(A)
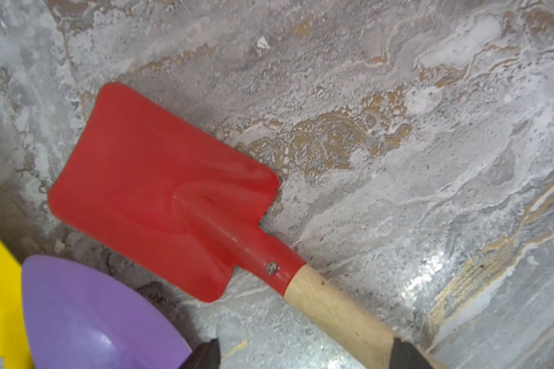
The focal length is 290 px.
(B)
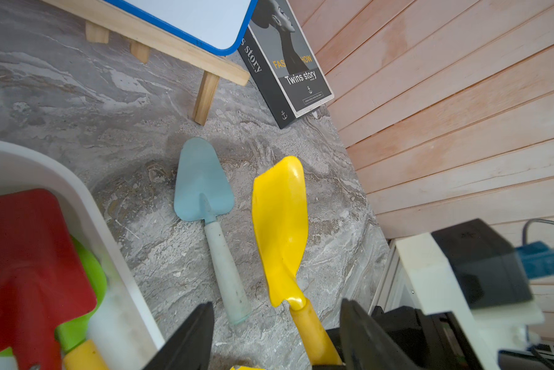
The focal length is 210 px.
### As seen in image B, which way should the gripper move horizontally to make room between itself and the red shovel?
right

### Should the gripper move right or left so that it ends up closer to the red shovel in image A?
left

